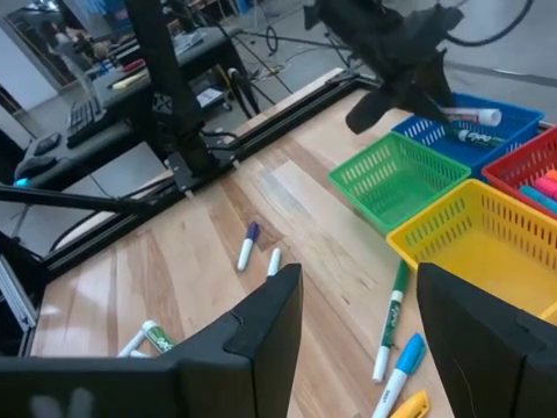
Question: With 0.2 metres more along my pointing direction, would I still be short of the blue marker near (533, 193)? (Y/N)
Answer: Y

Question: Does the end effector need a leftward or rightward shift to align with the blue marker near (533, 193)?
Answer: Right

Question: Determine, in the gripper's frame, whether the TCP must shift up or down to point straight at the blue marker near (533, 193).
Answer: Down

